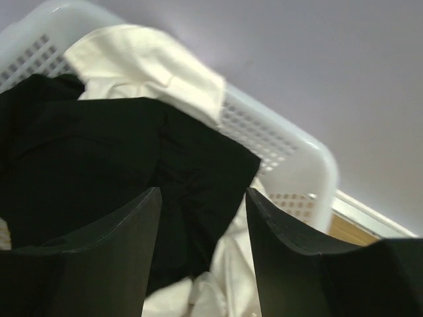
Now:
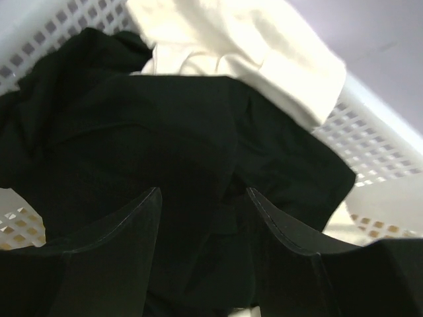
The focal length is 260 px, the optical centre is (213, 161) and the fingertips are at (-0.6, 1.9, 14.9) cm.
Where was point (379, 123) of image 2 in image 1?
[260, 116]
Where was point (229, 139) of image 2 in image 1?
[151, 141]
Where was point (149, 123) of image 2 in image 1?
[86, 133]
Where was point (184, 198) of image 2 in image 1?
[120, 187]
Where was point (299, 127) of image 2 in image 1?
[209, 128]
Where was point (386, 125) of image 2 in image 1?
[265, 116]
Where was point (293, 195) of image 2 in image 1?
[214, 181]
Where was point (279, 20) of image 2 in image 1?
[174, 55]
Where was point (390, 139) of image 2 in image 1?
[270, 126]
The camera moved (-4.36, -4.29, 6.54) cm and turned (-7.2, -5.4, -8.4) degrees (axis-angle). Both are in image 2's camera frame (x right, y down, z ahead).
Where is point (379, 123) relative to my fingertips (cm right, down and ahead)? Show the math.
Match in image 1: (260, 116)
Lens distortion: small
Corrected for the turn = (260, 116) rotated by (7.2, 5.4, 8.4) degrees = (296, 90)
Shift in x = 296 - 379 = -83 px
Pixels from centre = 296 - 213 = 83 px
Depth = (focal length · move right - pixels from centre · move ahead) / shift = (260 · (-4.36) - 83 · 6.54) / (-83) = (-1133.6 - 542.82) / (-83) = -1676.42 / (-83) = 20.2 cm
Right of the camera ≈ 13.2 cm
Down from the camera ≈ -3.0 cm
Offset = (right, down, depth) - fingertips = (13.2, -3.0, 20.2) - (-0.6, 1.9, 14.9) = (13.8, -4.9, 5.3) cm
If I closed now, would that point be between the fingertips? no
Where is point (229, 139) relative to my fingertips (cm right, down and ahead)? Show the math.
Match in image 1: (151, 141)
Lens distortion: small
Corrected for the turn = (151, 141) rotated by (7.2, 5.4, 8.4) degrees = (181, 101)
Shift in x = 181 - 229 = -48 px
Pixels from centre = 181 - 213 = -32 px
Depth = (focal length · move right - pixels from centre · move ahead) / shift = (260 · (-4.36) - (-32) · 6.54) / (-48) = (-1133.6 - (-209.28)) / (-48) = -924.32 / (-48) = 19.3 cm
Right of the camera = (x - centre x) · depth / focal length = (229 - 213) · 19.3 / 260 = 1.2 cm
Down from the camera = (y - centre y) · depth / focal length = (139 - 161) · 19.3 / 260 = -1.6 cm
Offset = (right, down, depth) - fingertips = (1.2, -1.6, 19.3) - (-0.6, 1.9, 14.9) = (1.8, -3.5, 4.4) cm
If I closed now, would that point be between the fingertips? no
